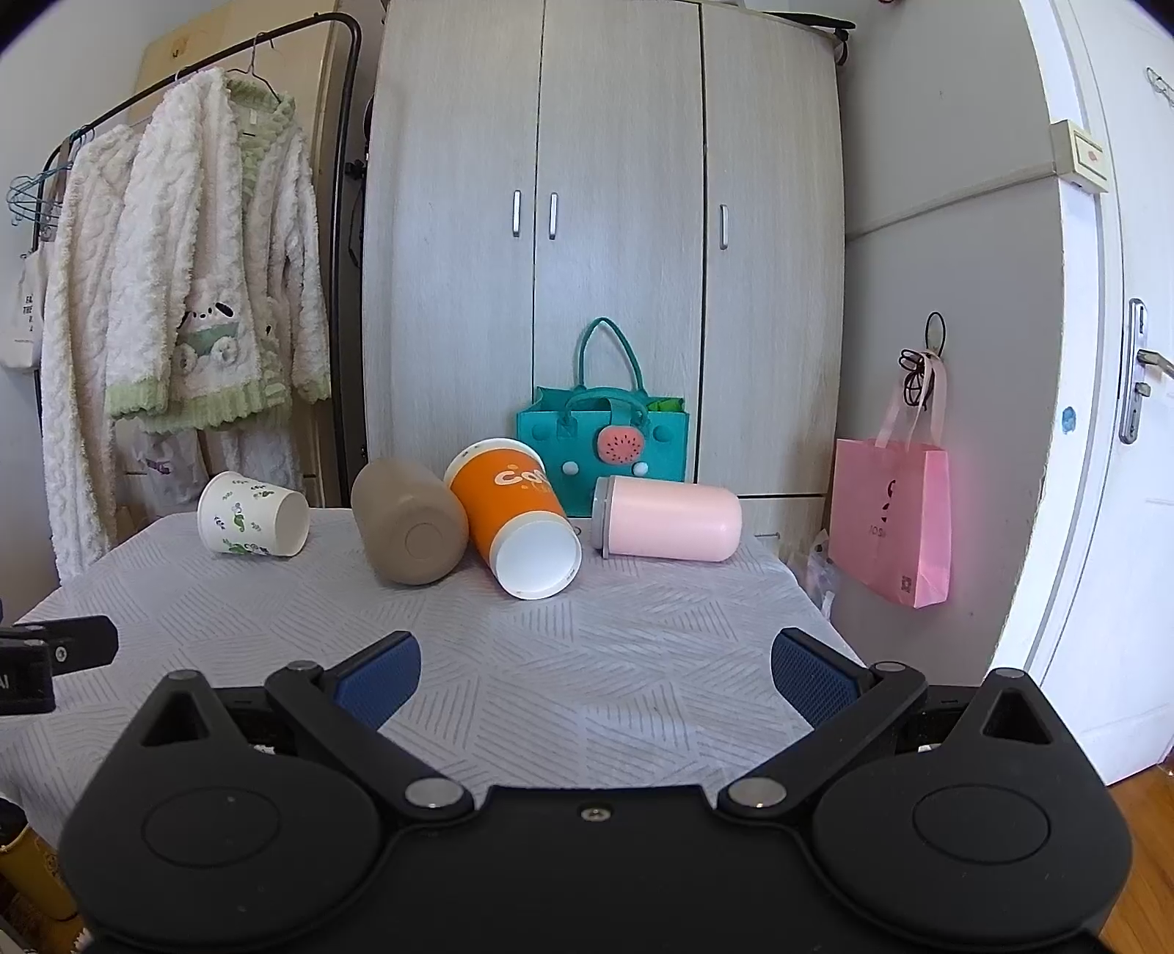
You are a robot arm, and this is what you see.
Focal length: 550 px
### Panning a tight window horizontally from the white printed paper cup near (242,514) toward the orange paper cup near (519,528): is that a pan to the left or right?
right

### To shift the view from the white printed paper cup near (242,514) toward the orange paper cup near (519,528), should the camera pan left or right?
right

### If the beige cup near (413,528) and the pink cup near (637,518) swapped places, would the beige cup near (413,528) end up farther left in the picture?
no

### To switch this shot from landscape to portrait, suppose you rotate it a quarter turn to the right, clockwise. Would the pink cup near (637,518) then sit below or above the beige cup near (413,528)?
below

